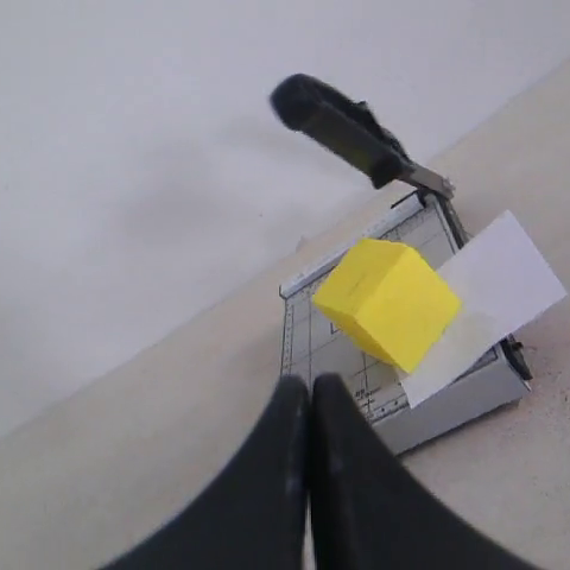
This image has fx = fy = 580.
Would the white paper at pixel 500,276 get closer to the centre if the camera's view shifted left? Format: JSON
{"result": "no"}
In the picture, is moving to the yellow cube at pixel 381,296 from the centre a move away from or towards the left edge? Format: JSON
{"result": "away from"}
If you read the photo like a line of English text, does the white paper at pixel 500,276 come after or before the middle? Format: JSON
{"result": "after"}
